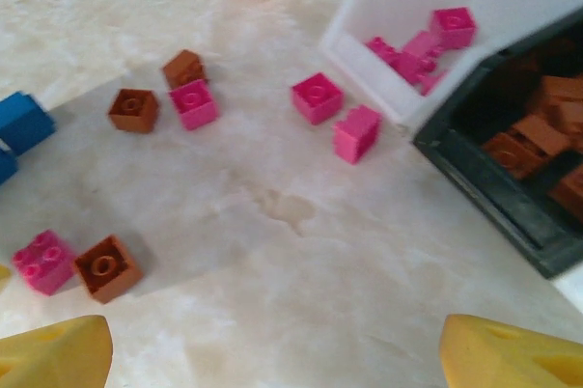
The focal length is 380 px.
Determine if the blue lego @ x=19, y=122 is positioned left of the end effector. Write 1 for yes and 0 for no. 1
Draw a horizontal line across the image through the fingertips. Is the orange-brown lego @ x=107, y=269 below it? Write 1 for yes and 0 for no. 0
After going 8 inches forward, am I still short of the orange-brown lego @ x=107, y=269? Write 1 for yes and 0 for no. 0
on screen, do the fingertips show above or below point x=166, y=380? above
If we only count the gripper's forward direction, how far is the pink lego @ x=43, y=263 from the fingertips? 5.5 inches
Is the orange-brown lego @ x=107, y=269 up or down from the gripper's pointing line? down
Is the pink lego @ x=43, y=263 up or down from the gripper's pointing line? down
